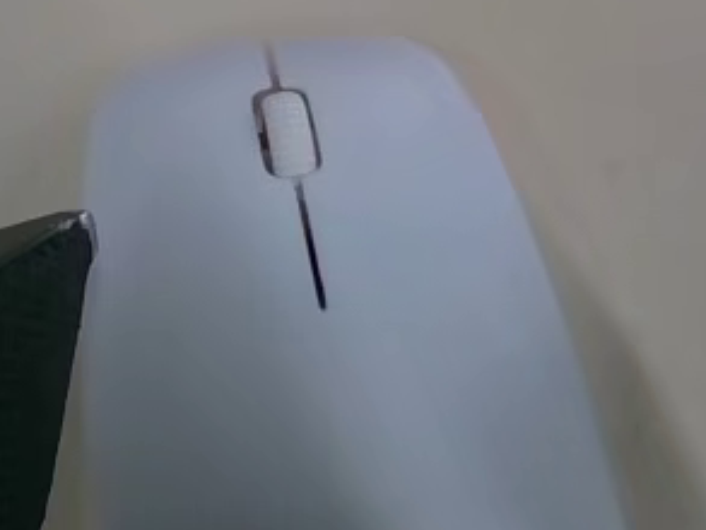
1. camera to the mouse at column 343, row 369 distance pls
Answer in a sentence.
In this image, the depth of the mouse at column 343, row 369 is roughly 10.5 cm.
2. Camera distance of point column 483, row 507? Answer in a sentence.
The z-distance from the camera to point column 483, row 507 is 10.1 cm.
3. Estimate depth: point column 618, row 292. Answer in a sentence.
The camera is separated from point column 618, row 292 by 12.9 cm.
